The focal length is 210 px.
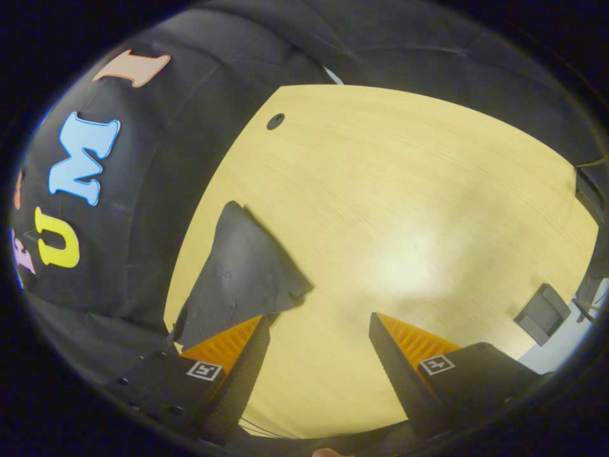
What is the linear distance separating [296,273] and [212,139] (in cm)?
54.7

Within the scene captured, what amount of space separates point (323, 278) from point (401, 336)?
0.149 m

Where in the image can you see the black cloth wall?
(118, 190)

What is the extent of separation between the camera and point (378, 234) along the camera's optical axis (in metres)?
0.213

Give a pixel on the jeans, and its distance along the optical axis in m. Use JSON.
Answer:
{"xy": [239, 273], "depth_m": 0.287}

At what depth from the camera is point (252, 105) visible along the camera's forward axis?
533mm

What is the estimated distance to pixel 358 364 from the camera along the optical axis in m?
0.180

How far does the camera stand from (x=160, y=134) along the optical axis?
429 mm

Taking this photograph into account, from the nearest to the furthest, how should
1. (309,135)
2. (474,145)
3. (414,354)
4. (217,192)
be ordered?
(414,354)
(474,145)
(309,135)
(217,192)

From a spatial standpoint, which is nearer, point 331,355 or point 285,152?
point 331,355

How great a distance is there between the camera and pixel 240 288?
281 mm

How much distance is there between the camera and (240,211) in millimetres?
325

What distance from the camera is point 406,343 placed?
0.086 metres

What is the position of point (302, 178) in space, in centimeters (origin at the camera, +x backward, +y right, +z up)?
(-30.6, -0.4, 8.9)

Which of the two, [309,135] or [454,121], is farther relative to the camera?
[309,135]

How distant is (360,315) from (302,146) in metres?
0.307

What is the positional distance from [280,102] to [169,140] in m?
0.350

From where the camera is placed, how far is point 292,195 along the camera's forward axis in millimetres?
308

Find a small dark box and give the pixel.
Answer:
[540,313]

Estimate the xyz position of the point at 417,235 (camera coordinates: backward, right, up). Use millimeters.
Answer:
(-186, 116, -7)
